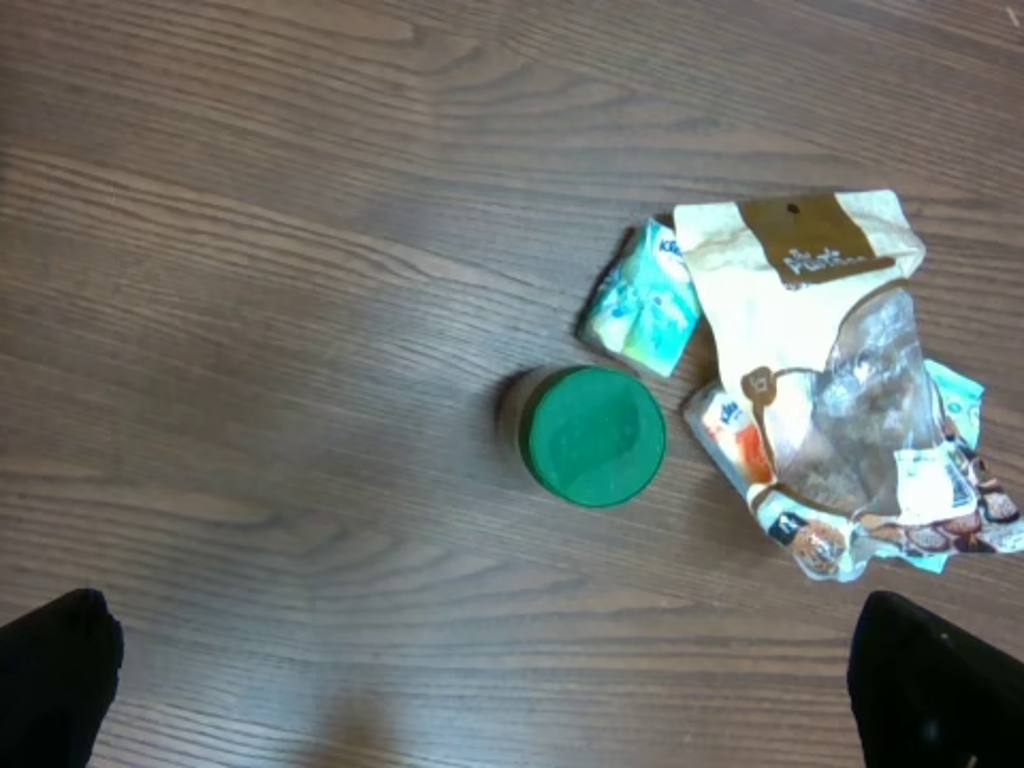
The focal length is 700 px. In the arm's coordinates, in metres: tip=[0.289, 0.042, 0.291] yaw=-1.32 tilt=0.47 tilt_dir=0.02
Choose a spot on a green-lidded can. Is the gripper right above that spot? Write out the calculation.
Green-lidded can: pixel (583, 423)
Spot straight below the gripper: (390, 443)
Gap right in the image ≈ 0.086 m
Gap up in the image ≈ 0.016 m
Image right, in the arm's axes = (cos(yaw), sin(yaw)) = (cos(-1.32), sin(-1.32)) = (0.248, -0.969)
Image up, in the arm's axes = (-sin(yaw), cos(yaw)) = (0.969, 0.248)
Move = gap right · image right + gap up · image up = 0.086 · (0.248, -0.969) + 0.016 · (0.969, 0.248) = (0.037, -0.079) m
Goal = tip + move = (0.289, 0.042) + (0.037, -0.079) = (0.326, -0.037) m
Length of the move = √(0.037² + (-0.079)²) = 0.087 m
Lined up (within 0.02 m)? 0.087 ≥ 0.02, so no
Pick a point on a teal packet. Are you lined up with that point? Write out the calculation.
Teal packet: pixel (645, 312)
Spot straight below the gripper: (390, 443)
Gap right in the image ≈ 0.136 m
Gap up in the image ≈ 0.074 m
Image right, in the arm's axes = (cos(yaw), sin(yaw)) = (cos(-1.32), sin(-1.32)) = (0.248, -0.969)
Image up, in the arm's axes = (-sin(yaw), cos(yaw)) = (0.969, 0.248)
Move = gap right · image right + gap up · image up = 0.136 · (0.248, -0.969) + 0.074 · (0.969, 0.248) = (0.105, -0.113) m
Goal = tip + move = (0.289, 0.042) + (0.105, -0.113) = (0.394, -0.071) m
Length of the move = √(0.105² + (-0.113)²) = 0.154 m
Lined up (within 0.02 m)? 0.154 ≥ 0.02, so no
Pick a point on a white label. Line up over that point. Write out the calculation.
White label: pixel (937, 498)
Spot straight below the gripper: (390, 443)
Gap right in the image ≈ 0.283 m
Gap up in the image ≈ -0.023 m
Image right, in the arm's axes = (cos(yaw), sin(yaw)) = (cos(-1.32), sin(-1.32)) = (0.248, -0.969)
Image up, in the arm's axes = (-sin(yaw), cos(yaw)) = (0.969, 0.248)
Move = gap right · image right + gap up · image up = 0.283 · (0.248, -0.969) + (-0.023) · (0.969, 0.248) = (0.048, -0.280) m
Goal = tip + move = (0.289, 0.042) + (0.048, -0.280) = (0.337, -0.238) m
Length of the move = √(0.048² + (-0.280)²) = 0.284 m
Lined up before the move (within 0.02 m)? 0.284 ≥ 0.02, so no
